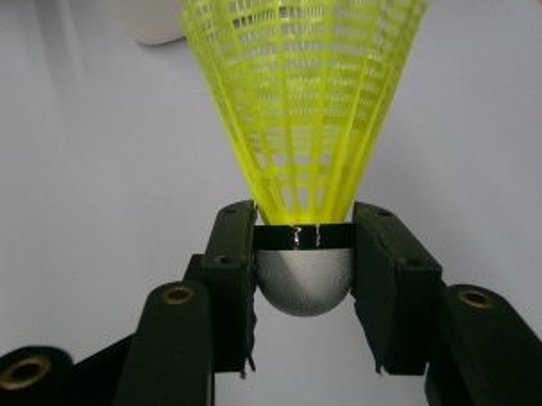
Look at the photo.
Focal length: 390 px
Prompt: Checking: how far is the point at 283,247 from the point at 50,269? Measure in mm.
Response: 234 millimeters.

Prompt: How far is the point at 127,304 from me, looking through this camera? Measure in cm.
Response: 25.1 centimeters.

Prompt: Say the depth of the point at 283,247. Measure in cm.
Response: 9.0 centimeters.

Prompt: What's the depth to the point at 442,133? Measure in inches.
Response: 11.6 inches.

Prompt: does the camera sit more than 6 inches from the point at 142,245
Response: Yes.

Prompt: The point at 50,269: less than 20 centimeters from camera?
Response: No.

